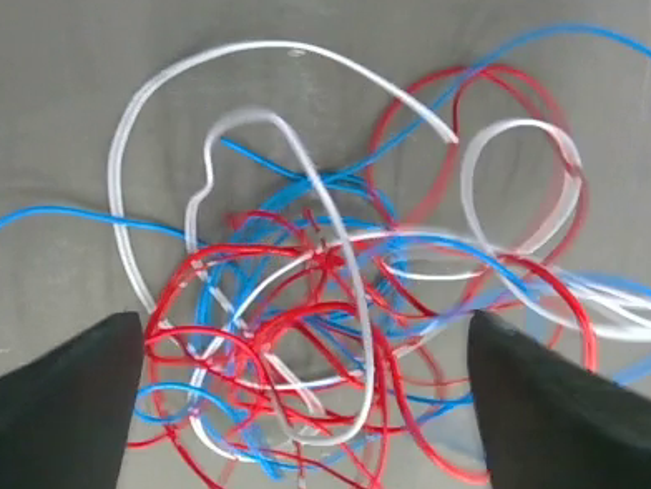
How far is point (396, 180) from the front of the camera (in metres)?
0.267

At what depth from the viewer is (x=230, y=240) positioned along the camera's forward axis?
249 millimetres

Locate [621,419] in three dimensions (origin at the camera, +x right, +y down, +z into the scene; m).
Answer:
(0.038, 0.023, 0.085)

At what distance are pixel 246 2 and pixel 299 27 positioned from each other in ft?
0.069

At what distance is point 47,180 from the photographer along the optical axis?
216mm

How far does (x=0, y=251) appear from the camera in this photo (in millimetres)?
218

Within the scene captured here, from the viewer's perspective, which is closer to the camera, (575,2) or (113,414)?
(113,414)

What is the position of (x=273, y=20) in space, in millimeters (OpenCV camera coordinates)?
(-18, -78, 225)

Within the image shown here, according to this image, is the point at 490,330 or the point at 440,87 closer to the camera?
the point at 490,330

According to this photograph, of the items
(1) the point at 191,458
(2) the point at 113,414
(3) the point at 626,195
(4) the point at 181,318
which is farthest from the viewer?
(3) the point at 626,195

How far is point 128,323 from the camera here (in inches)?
5.29

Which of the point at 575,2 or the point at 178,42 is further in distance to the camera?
the point at 575,2

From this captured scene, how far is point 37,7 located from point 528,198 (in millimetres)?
214

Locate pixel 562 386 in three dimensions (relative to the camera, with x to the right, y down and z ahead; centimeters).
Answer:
(3.5, 2.1, 9.8)

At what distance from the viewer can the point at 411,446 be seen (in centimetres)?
32.7

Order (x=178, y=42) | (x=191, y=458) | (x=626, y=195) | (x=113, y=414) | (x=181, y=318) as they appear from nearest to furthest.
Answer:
1. (x=113, y=414)
2. (x=178, y=42)
3. (x=181, y=318)
4. (x=191, y=458)
5. (x=626, y=195)

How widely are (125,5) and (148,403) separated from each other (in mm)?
152

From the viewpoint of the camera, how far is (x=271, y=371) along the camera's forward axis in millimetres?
277

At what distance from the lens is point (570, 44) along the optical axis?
27.5 centimetres

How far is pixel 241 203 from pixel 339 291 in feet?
0.196

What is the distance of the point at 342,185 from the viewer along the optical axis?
258 mm

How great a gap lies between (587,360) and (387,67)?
0.645ft

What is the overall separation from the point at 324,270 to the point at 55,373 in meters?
0.171
